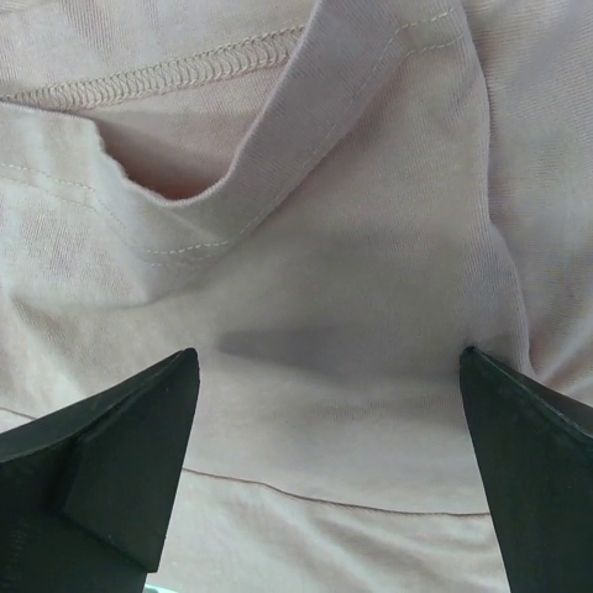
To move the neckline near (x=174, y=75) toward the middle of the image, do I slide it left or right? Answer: Right
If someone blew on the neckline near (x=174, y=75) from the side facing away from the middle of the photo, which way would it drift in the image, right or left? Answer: Right
